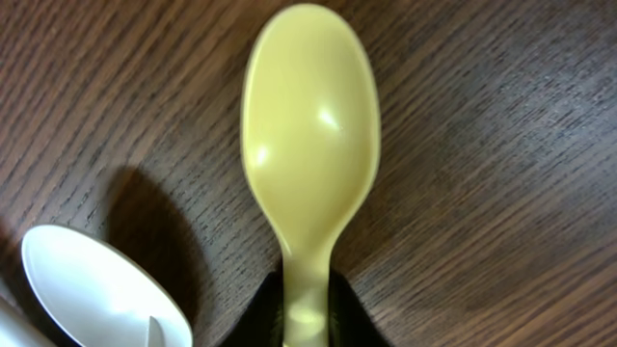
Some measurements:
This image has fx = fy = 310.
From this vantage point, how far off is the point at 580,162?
~8.4 cm

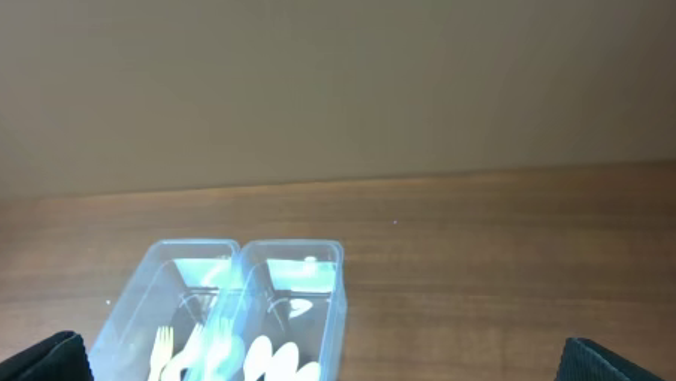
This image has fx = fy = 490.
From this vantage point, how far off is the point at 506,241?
~67.2 cm

